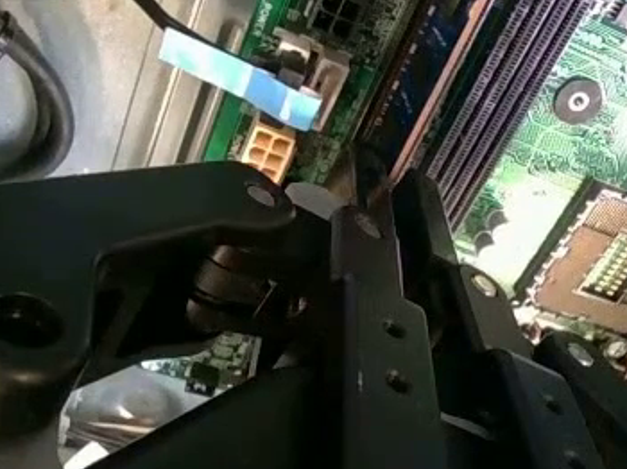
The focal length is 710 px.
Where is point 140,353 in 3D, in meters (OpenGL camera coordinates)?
(-0.024, -0.016, -0.100)

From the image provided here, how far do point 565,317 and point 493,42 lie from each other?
3.59 inches

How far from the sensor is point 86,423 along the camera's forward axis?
236mm

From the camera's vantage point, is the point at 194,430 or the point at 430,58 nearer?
the point at 194,430

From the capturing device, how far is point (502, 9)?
15.5 cm

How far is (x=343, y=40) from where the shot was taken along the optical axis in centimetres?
15.8

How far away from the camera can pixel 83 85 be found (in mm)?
184

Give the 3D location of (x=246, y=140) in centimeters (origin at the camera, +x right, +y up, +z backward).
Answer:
(-1.6, 2.2, -16.8)

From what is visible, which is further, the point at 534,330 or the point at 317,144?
the point at 534,330

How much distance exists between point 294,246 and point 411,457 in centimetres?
4.7

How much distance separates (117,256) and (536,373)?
5.7 centimetres

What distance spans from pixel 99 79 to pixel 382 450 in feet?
0.468

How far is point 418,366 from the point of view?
86mm

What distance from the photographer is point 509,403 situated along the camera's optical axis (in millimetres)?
88

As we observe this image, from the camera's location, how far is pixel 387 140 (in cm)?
15.3

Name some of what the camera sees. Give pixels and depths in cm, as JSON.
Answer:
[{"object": "ram", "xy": [432, 49], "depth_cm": 14.2}]

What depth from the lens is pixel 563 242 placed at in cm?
19.1

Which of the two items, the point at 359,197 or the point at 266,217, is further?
the point at 359,197
